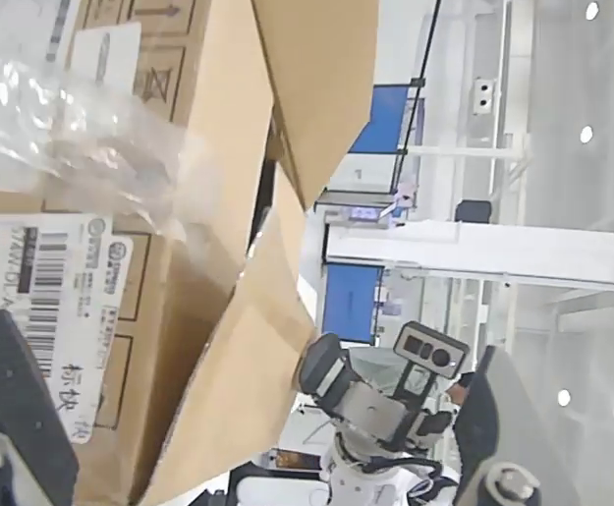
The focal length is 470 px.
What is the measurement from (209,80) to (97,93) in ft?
0.146

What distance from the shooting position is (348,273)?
21.392 ft

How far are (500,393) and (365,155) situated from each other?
18.430 ft

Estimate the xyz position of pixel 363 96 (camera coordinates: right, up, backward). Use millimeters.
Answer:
(52, 144, -472)

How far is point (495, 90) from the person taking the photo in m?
6.451

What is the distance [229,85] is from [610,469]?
6.649 metres

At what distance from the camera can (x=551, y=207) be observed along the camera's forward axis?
248.91 inches

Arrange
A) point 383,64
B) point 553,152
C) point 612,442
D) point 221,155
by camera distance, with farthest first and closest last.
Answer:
1. point 553,152
2. point 612,442
3. point 383,64
4. point 221,155

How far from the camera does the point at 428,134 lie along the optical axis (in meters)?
6.539

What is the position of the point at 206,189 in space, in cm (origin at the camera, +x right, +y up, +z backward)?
(-4.0, 2.6, -19.2)

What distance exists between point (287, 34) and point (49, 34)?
137mm

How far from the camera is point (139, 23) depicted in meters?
0.193

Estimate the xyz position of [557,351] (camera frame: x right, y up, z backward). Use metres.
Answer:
(3.222, -1.278, -6.277)

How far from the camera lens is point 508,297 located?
21.765 ft

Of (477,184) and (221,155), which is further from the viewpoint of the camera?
(477,184)

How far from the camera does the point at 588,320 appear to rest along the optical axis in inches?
242.42

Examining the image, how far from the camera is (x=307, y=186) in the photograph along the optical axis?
46.9 centimetres

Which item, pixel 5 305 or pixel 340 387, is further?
pixel 340 387

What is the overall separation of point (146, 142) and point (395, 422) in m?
0.332

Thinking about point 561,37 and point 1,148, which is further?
point 561,37

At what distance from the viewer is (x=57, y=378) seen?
15.3 cm

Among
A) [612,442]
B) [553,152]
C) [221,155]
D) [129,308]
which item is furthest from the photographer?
[553,152]

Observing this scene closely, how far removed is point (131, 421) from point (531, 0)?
7.807 metres
